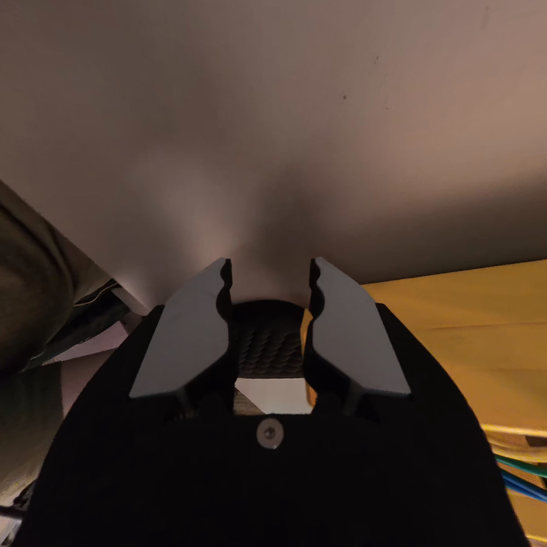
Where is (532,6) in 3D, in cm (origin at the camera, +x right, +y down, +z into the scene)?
(9.4, -9.7, 8.3)

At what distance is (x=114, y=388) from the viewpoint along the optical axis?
0.207ft

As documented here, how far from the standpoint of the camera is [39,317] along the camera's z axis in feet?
0.98

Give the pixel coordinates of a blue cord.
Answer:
[525,488]

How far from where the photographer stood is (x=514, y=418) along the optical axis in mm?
87

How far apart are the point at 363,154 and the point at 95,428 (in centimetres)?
15.6

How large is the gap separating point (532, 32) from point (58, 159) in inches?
10.88

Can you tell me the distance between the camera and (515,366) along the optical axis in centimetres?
10.1

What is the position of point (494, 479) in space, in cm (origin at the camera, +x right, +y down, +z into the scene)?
(4.5, 4.2, 4.7)

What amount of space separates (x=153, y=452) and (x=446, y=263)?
0.19 meters

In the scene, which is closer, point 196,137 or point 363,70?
point 363,70

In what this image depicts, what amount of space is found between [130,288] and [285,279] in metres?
0.19

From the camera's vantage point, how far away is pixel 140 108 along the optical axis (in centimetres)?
13.8

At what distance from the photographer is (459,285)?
14.9 centimetres

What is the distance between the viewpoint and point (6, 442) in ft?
0.82

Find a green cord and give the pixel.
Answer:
(524,466)

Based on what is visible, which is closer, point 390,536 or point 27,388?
point 390,536

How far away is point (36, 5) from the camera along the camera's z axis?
0.380 feet

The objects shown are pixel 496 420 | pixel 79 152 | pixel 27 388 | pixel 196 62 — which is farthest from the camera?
pixel 27 388
